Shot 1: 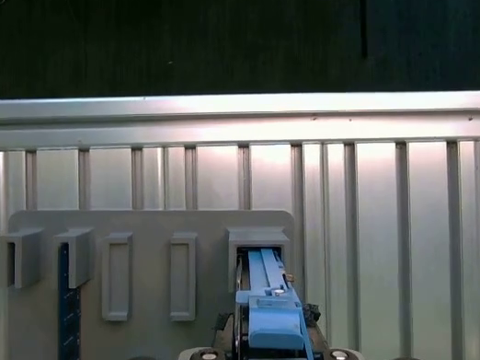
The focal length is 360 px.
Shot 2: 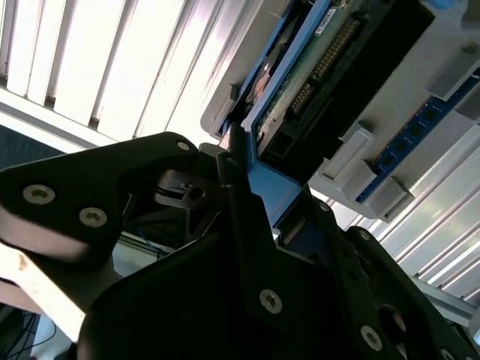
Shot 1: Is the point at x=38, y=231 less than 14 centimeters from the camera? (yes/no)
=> no
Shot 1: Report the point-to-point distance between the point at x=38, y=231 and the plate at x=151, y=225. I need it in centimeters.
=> approximately 7.9 centimeters
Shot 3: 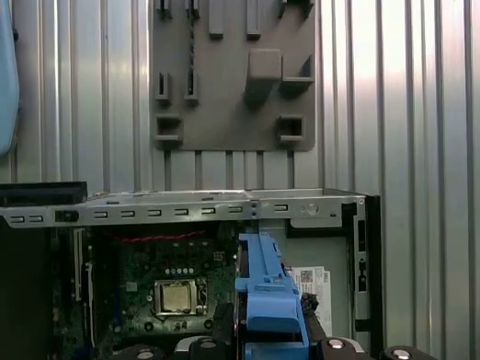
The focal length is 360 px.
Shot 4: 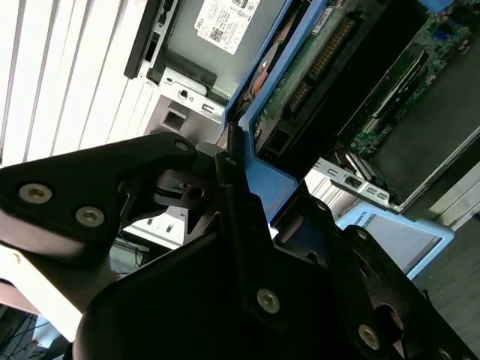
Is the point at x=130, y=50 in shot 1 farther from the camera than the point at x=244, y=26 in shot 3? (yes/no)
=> yes
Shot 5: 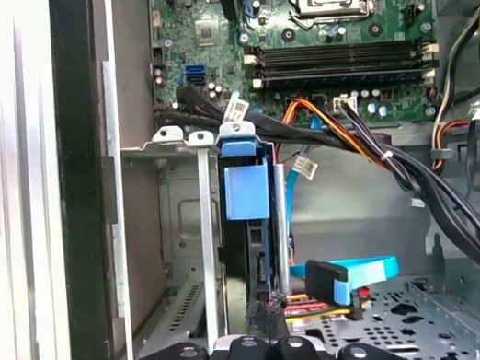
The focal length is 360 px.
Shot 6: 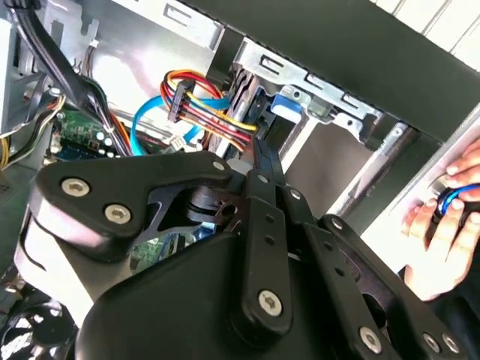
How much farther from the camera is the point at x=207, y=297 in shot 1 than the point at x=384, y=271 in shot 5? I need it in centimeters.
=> 11.2 centimeters
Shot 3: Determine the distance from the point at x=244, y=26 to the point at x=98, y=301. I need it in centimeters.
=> approximately 36.7 centimeters
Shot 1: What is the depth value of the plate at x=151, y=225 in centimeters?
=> approximately 26.2 centimeters
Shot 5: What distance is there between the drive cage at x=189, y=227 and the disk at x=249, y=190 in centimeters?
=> approximately 16.9 centimeters
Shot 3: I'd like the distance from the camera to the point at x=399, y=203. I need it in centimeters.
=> approximately 47.2 centimeters
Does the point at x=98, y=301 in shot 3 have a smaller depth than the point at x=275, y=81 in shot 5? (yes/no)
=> no
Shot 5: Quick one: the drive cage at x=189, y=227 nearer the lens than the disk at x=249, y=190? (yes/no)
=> no
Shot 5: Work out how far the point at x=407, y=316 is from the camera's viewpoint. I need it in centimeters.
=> approximately 27.2 centimeters
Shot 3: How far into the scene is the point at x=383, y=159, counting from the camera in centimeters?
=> approximately 47.1 centimeters
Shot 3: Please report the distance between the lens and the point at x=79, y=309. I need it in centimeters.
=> approximately 45.4 centimeters
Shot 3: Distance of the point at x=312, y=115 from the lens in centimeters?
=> approximately 46.5 centimeters
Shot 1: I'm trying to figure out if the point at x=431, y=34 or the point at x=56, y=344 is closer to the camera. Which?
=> the point at x=56, y=344
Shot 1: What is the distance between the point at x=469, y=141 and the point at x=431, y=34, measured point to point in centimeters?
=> approximately 102.1 centimeters
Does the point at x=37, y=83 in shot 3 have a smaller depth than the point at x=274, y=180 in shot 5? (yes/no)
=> no
